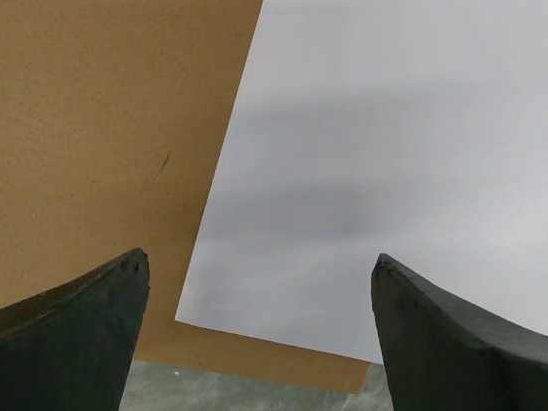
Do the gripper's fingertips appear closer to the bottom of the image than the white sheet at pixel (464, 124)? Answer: yes
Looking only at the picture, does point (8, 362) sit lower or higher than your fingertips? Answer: lower
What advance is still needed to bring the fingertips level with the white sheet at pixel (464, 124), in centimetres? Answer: 10.4 centimetres
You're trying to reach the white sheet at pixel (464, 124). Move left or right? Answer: right
